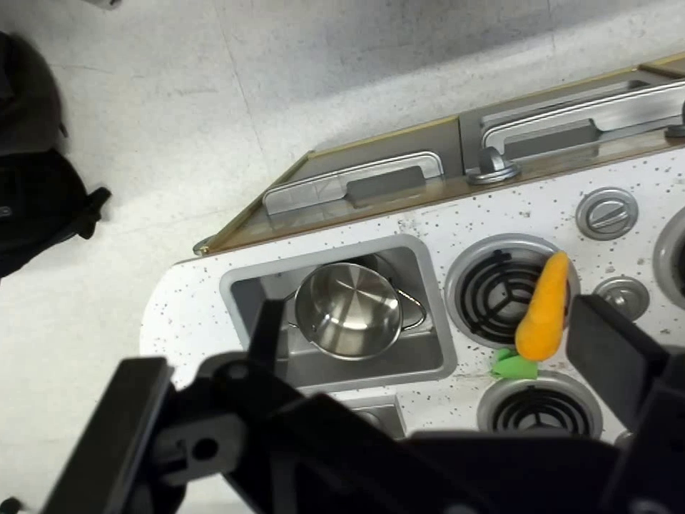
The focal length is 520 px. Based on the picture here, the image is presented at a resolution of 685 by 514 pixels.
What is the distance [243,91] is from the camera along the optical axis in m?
1.11

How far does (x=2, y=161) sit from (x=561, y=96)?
108.8cm

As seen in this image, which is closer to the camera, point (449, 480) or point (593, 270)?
point (449, 480)

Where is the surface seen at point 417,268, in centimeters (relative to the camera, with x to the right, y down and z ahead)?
(8.3, 1.2, 58.6)

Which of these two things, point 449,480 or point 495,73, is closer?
point 449,480

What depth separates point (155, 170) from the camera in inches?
48.13

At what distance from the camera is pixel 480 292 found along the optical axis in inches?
21.93

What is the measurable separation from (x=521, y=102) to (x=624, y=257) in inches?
19.35

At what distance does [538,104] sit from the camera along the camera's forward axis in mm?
868

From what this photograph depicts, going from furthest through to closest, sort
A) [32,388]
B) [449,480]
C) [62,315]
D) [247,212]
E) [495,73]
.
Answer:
[32,388], [62,315], [495,73], [247,212], [449,480]

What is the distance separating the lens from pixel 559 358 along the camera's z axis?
0.58 metres

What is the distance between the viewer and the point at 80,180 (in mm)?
1272

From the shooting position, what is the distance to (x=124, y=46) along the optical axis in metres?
1.11

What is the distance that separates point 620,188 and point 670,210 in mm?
51

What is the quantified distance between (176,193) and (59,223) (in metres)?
0.27

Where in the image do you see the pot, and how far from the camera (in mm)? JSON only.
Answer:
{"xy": [349, 310], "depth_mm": 642}

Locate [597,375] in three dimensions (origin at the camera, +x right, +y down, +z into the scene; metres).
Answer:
(0.071, 0.033, 0.147)

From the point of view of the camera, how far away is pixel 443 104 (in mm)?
1037
